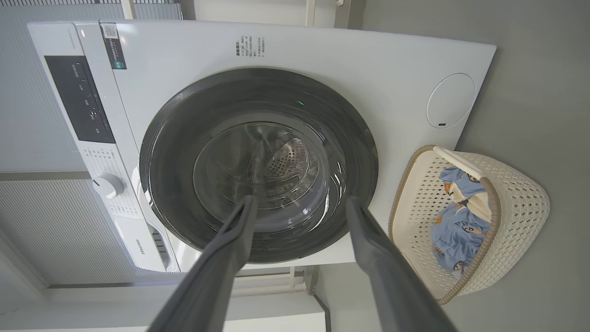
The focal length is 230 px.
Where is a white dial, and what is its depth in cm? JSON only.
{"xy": [109, 185], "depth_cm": 45.7}
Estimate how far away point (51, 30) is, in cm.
32.6
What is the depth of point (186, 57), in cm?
36.0
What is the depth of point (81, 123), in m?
0.402
